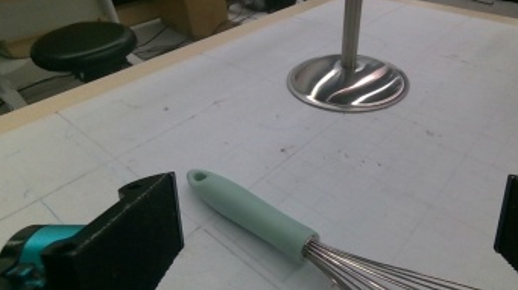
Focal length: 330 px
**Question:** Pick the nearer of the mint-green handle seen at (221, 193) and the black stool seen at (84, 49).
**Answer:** The mint-green handle

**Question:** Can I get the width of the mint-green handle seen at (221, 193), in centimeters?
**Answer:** About 2.2 cm

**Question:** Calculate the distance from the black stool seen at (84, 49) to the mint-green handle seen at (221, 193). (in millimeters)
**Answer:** About 1056 mm

